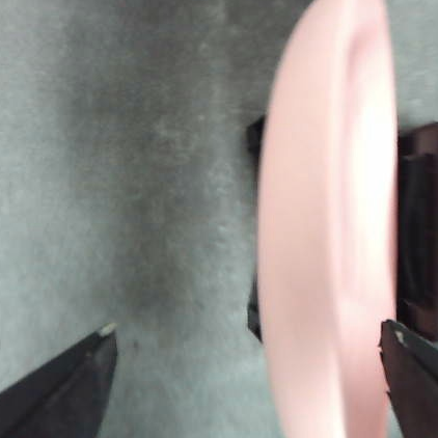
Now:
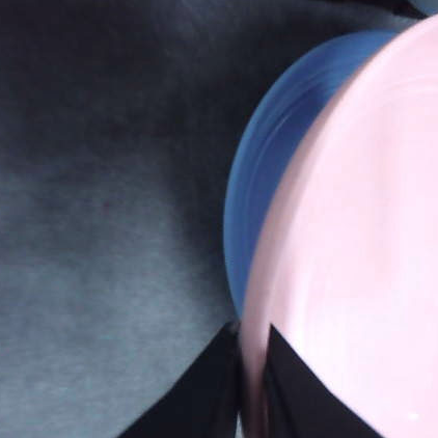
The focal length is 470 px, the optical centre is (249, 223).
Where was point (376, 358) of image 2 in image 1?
out of view
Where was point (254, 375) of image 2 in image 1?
moved
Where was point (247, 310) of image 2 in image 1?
moved
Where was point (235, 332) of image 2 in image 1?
on the gripper
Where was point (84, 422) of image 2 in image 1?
out of view
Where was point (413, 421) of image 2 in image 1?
out of view
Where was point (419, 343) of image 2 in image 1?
out of view
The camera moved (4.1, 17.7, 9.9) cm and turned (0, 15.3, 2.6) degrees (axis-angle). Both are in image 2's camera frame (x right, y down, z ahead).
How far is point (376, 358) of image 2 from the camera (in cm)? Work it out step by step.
In image 1: out of view, so can't triangulate
Estimated depth ≈ 16.8 cm
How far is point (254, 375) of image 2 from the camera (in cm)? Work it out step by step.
In image 1: it moved, so can't triangulate
Estimated depth ≈ 10.0 cm
